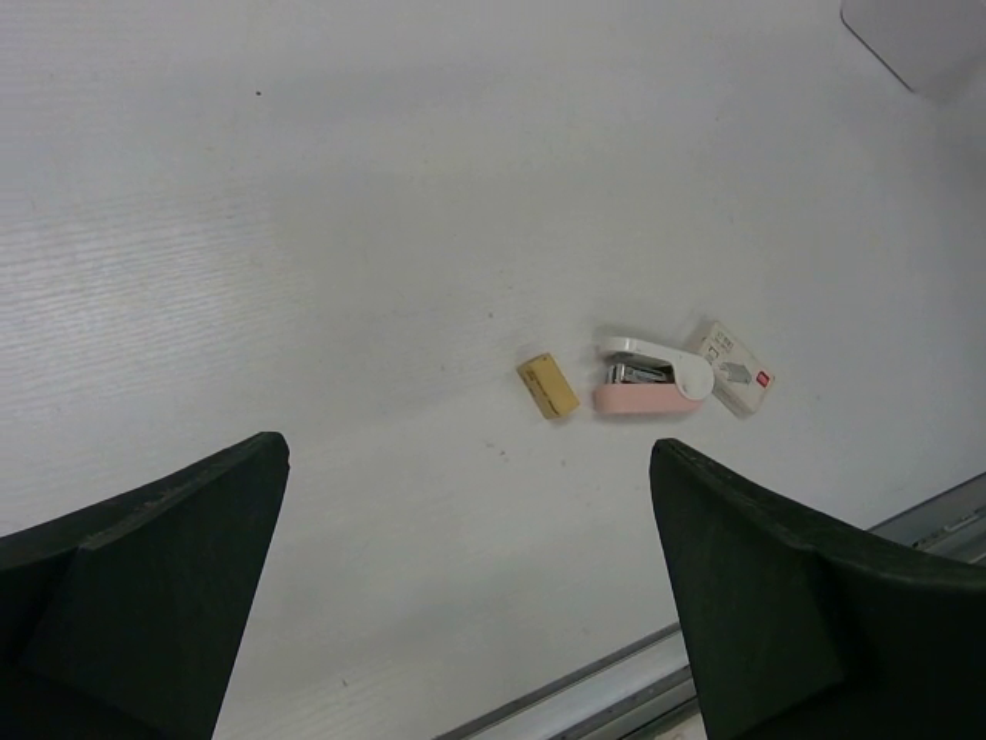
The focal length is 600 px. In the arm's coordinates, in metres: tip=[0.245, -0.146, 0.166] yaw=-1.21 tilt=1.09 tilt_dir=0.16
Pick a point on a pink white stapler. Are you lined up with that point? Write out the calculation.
Pink white stapler: at (652, 378)
Where the gripper would land if lowered vertically: (361, 465)
Offset right in the image ≈ 0.151 m
Offset up in the image ≈ 0.049 m
Image right, in the arm's axes = (cos(yaw), sin(yaw)) = (cos(-1.21), sin(-1.21)) = (0.353, -0.936)
Image up, in the arm's axes = (-sin(yaw), cos(yaw)) = (0.936, 0.353)
Move = offset right * image right + offset up * image up = 0.151 * (0.353, -0.936) + 0.049 * (0.936, 0.353) = (0.099, -0.124) m
Goal = tip + move = (0.245, -0.146) + (0.099, -0.124) = (0.344, -0.270) m
Distance to move = sqrt(0.099^2 + (-0.124)^2) = 0.159 m
Lined up (within 0.02 m)? 0.159 >= 0.02, so no
